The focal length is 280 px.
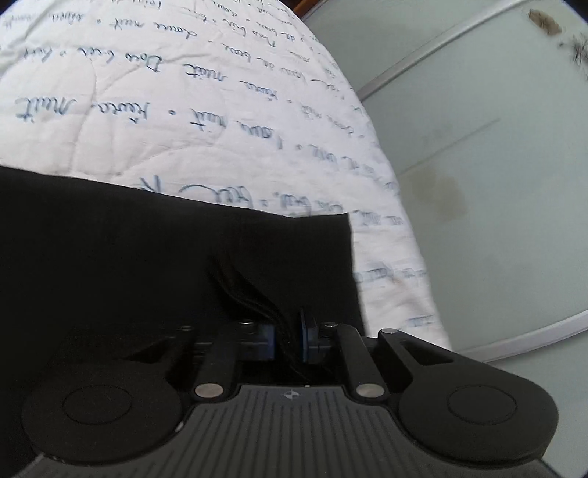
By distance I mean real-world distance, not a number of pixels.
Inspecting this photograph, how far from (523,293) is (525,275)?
3.5 centimetres

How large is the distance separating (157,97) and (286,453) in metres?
0.210

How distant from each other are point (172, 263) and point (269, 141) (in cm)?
14.3

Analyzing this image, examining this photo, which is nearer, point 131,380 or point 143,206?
point 131,380

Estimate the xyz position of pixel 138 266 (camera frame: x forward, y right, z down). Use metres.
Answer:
(0.113, -0.070, 0.009)

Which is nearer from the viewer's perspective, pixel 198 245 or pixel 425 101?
pixel 198 245

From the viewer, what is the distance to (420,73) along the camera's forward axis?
0.543m

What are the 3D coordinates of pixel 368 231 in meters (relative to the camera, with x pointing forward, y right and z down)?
(0.262, 0.077, -0.017)

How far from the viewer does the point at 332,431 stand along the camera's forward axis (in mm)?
52

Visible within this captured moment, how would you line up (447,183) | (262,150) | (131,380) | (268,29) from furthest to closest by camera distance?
(447,183) > (268,29) > (262,150) > (131,380)

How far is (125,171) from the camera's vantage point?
130 mm

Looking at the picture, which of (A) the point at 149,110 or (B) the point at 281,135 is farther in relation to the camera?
(B) the point at 281,135

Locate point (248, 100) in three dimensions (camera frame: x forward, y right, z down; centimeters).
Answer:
(22.0, -3.7, -13.3)

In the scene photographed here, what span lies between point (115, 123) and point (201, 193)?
0.245 ft

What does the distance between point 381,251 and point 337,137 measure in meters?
0.139

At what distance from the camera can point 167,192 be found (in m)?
0.145

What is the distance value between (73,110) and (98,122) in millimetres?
22

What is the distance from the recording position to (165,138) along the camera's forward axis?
6.07 inches

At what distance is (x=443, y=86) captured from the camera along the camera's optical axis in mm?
500

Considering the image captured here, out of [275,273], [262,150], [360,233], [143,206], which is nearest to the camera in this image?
[143,206]

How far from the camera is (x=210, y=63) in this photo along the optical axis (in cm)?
20.6

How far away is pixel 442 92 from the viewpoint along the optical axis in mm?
503

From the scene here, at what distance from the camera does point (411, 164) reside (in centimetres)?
57.4
